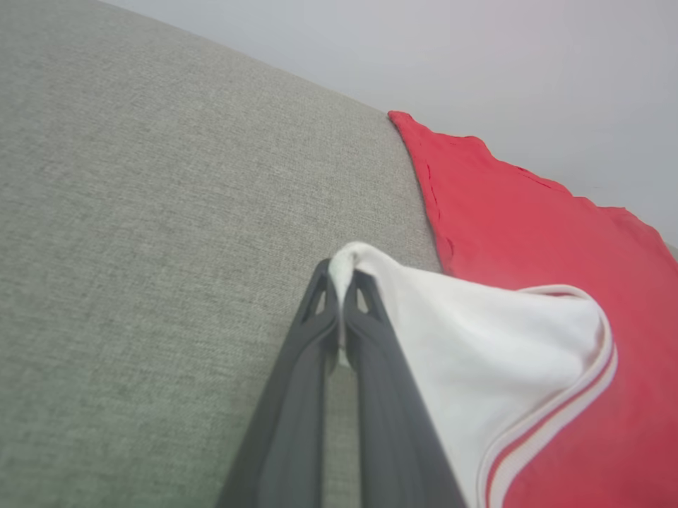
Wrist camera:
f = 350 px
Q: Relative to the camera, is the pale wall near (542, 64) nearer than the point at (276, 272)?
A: Nope.
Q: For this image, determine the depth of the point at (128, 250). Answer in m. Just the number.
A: 0.139
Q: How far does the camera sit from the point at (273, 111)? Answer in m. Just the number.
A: 0.255
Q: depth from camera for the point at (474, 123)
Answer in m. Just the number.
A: 0.526
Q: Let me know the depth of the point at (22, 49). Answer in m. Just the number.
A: 0.204
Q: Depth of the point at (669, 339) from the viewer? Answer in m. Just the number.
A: 0.246
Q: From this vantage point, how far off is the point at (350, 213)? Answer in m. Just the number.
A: 0.204
